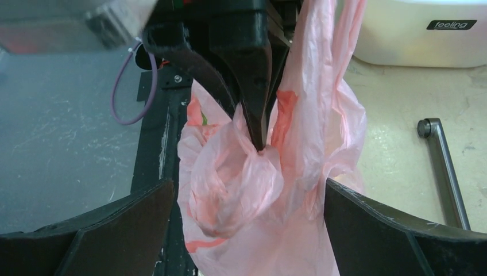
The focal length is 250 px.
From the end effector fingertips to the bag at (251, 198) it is thirty-seven millimetres.
